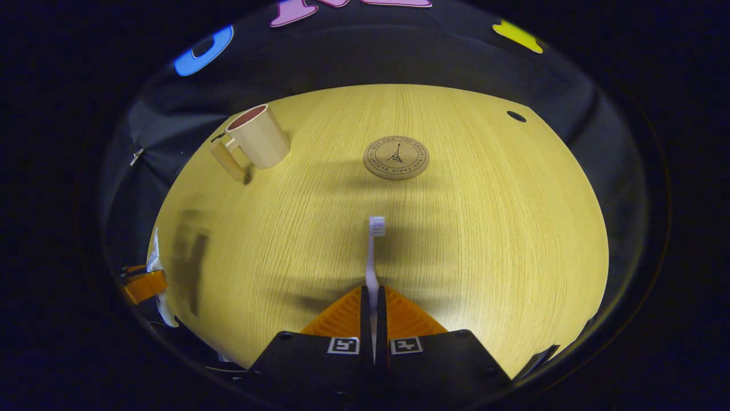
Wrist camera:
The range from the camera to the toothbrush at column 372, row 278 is 0.147 m.
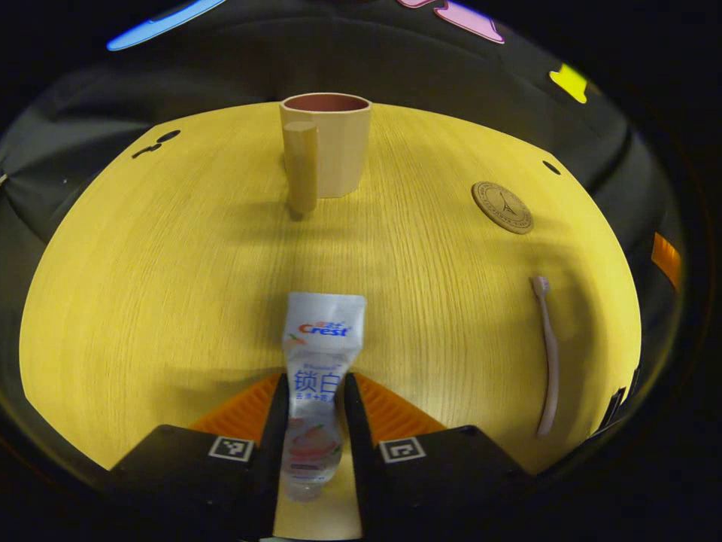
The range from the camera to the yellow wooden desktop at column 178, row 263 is 0.162 m.
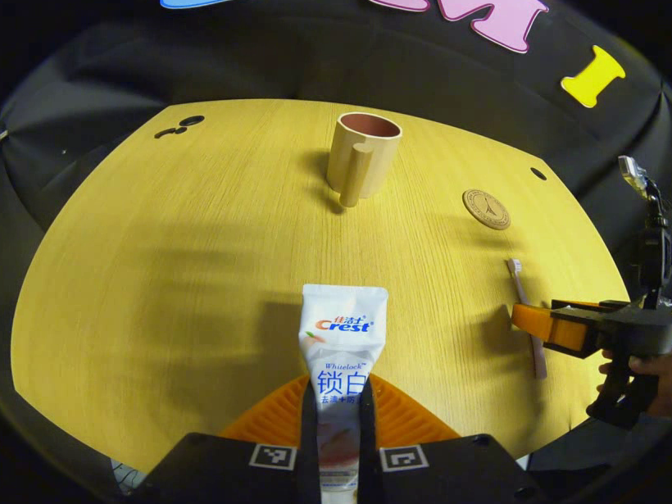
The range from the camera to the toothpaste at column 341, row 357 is 0.119 m.
